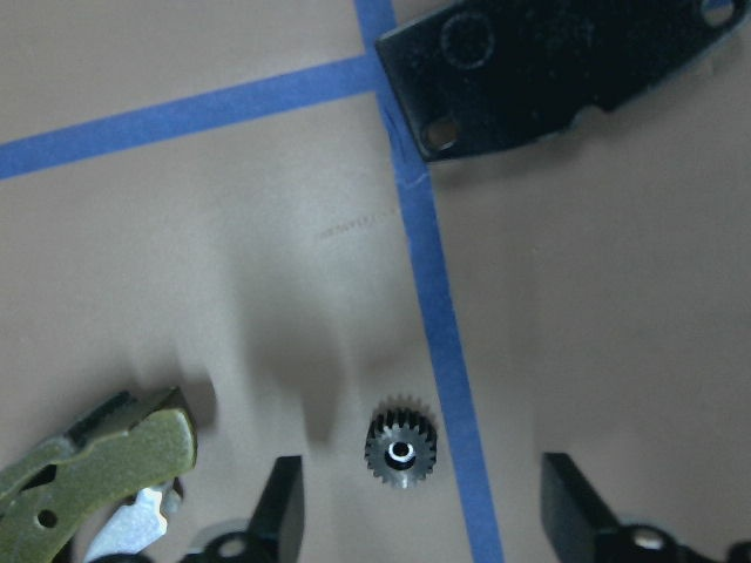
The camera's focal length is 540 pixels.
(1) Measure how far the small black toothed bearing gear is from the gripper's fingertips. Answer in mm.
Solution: roughly 11 mm
